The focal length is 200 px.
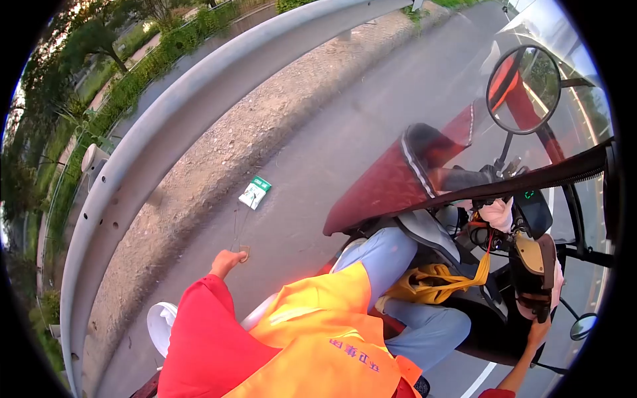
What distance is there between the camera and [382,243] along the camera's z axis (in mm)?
484

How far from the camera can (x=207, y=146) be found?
1.230 m

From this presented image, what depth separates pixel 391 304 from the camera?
726mm

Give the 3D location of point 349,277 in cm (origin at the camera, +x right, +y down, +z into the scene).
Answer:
(9.5, 19.5, 44.3)

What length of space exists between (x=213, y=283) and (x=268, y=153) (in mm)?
1033

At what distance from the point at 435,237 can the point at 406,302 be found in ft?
1.427

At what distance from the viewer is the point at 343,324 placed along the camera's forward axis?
1.164ft

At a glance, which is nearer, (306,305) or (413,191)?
(413,191)

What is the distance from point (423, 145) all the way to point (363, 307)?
0.381m

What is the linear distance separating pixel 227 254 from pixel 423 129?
0.585 meters

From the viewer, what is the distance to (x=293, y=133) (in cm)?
137.8

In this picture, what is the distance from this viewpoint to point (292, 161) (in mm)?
1301

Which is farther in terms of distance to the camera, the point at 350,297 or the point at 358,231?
the point at 358,231

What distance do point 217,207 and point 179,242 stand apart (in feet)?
1.211

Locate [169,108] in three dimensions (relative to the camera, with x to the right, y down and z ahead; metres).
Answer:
(-0.501, -0.306, 0.554)

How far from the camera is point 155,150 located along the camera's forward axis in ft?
1.969

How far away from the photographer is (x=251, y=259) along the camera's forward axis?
1.197 metres

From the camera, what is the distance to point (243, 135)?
1.223 meters

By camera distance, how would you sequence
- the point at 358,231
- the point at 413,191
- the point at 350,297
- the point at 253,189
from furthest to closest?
the point at 253,189 > the point at 358,231 > the point at 350,297 > the point at 413,191

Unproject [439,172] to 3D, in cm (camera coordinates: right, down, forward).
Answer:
(19.0, -3.2, 25.2)

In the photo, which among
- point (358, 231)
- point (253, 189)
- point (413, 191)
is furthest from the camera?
point (253, 189)

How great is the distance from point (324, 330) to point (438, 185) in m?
0.335
